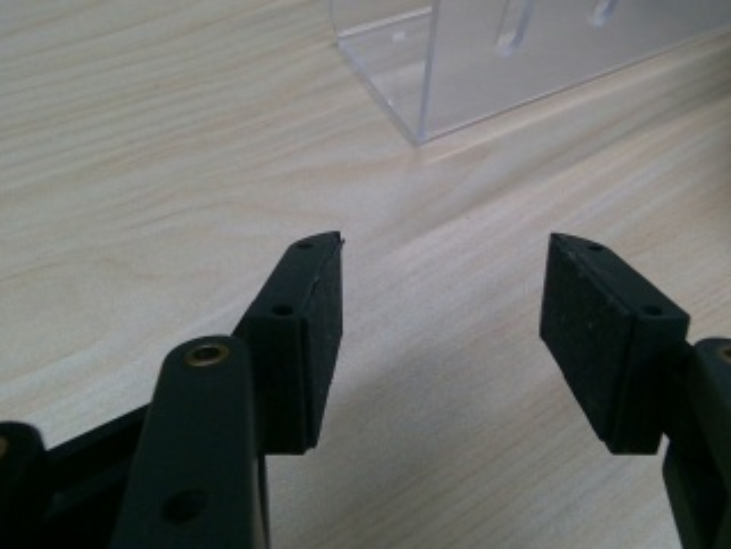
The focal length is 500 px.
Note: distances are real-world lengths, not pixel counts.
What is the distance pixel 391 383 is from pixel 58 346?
0.084m

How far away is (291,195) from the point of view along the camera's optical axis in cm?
15.7

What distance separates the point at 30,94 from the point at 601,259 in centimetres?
18.9

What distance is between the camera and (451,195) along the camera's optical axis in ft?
0.517

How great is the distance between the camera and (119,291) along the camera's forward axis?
0.458 feet

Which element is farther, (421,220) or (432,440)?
(421,220)

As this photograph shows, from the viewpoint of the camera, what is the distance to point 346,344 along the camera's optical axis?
5.20 inches

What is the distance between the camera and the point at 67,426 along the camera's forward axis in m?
0.121

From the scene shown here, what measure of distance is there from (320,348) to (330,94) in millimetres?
123

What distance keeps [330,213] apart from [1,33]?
0.145m

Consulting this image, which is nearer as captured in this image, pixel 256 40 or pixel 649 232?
pixel 649 232

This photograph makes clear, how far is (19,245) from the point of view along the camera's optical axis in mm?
147

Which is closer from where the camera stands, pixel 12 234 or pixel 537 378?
pixel 537 378

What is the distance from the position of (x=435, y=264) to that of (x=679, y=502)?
89 millimetres

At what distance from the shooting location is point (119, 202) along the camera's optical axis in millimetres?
155

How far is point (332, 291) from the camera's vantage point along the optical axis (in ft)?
0.326

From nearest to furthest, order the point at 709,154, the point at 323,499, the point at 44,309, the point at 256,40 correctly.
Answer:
the point at 323,499, the point at 44,309, the point at 709,154, the point at 256,40

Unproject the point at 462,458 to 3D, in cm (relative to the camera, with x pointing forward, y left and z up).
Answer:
(11.7, -2.3, -4.4)

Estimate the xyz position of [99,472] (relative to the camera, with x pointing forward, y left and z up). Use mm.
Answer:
(69, 35, -26)

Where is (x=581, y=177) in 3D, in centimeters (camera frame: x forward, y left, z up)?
(16.2, -7.4, 3.3)

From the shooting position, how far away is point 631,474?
0.114 meters

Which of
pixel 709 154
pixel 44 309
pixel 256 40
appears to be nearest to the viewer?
pixel 44 309
